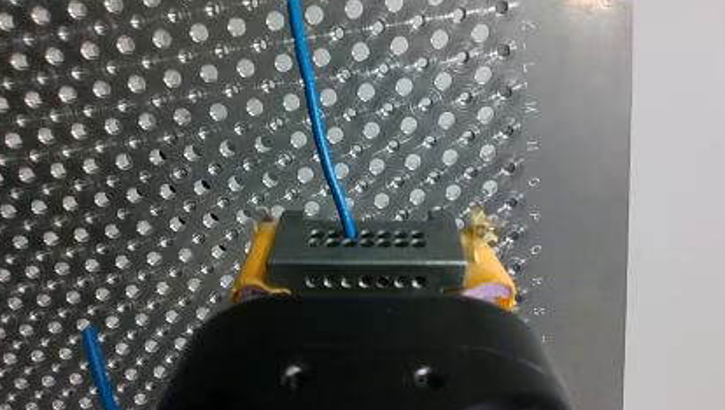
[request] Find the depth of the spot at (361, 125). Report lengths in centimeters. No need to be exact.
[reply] 28 cm
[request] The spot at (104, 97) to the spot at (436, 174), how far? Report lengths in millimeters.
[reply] 185 mm
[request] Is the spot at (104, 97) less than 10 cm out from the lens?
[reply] no
